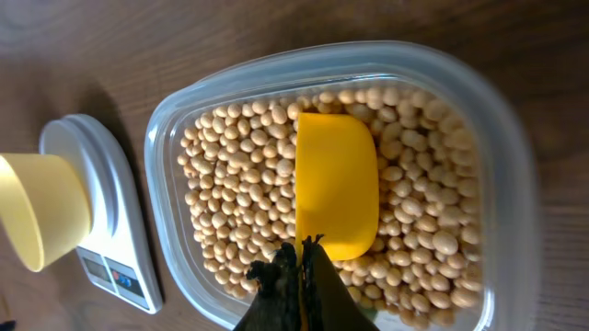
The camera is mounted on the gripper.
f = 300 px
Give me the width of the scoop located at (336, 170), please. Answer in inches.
1.2
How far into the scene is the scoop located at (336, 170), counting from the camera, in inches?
4.4
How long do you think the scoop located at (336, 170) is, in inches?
2.2
